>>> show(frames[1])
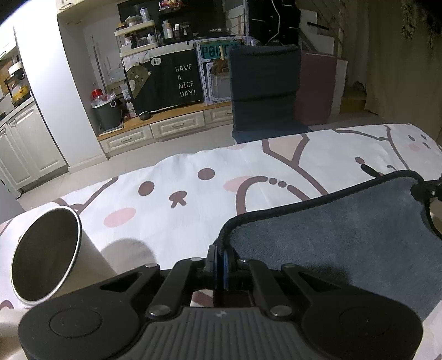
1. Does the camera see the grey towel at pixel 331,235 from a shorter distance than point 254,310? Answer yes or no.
No
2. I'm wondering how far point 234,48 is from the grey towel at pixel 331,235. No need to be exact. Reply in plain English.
As the crow flies, the grey towel at pixel 331,235 to point 234,48 is 83 centimetres.
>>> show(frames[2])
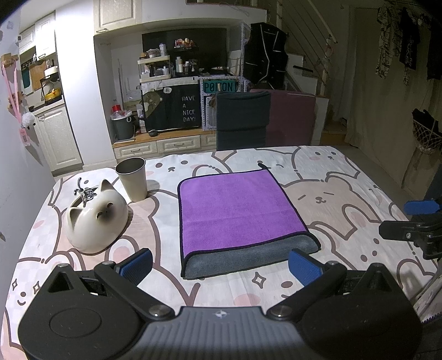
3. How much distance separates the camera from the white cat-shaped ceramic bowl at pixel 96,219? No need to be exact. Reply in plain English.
From the viewpoint of this photo, the white cat-shaped ceramic bowl at pixel 96,219 is 39 centimetres away.
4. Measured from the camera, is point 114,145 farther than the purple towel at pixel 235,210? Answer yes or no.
Yes
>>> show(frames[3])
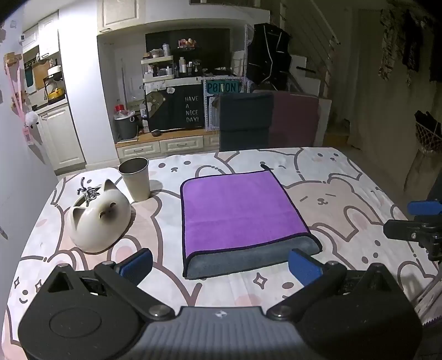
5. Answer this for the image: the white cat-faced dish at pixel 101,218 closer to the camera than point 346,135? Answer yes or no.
Yes
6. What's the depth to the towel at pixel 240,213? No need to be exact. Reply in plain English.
The camera sees the towel at pixel 240,213 at a depth of 52 centimetres.
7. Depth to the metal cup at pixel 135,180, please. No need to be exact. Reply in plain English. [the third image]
Measured from the camera, the metal cup at pixel 135,180 is 50 centimetres away.
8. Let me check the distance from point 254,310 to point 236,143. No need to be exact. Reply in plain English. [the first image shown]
distance from point 254,310 to point 236,143 is roughly 95 centimetres
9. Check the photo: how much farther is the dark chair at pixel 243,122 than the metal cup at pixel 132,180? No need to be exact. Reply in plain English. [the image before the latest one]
The dark chair at pixel 243,122 sits deeper in the scene than the metal cup at pixel 132,180, by 83 centimetres.
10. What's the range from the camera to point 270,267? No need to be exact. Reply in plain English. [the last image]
From where the picture was taken, point 270,267 is about 40 centimetres away.
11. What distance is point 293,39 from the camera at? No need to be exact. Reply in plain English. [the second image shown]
The depth of point 293,39 is 160 centimetres.
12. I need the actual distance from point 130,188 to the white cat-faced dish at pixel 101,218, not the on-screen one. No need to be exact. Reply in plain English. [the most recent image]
The estimated distance from the white cat-faced dish at pixel 101,218 to point 130,188 is 15 centimetres.
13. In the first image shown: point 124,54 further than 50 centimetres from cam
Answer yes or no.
Yes
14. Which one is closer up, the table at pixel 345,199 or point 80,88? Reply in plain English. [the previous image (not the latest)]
Of the table at pixel 345,199 and point 80,88, the one in front from the camera's view is the table at pixel 345,199.
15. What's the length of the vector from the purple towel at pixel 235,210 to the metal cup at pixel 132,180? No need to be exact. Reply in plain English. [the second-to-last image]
As the crow flies, the purple towel at pixel 235,210 to the metal cup at pixel 132,180 is 27 centimetres.
